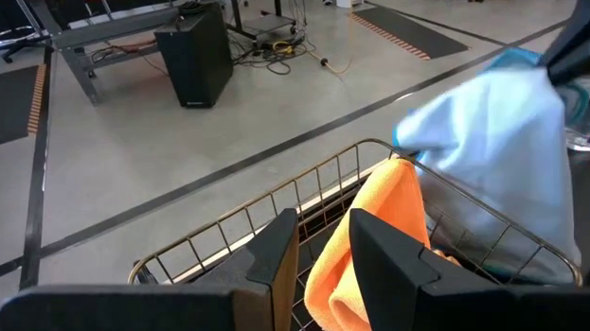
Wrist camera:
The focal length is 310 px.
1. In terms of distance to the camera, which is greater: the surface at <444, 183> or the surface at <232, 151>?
surface at <232, 151>
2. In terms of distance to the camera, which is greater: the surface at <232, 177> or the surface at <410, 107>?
surface at <410, 107>
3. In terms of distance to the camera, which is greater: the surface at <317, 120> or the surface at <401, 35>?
surface at <401, 35>
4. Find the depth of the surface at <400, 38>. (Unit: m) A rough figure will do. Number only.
3.0
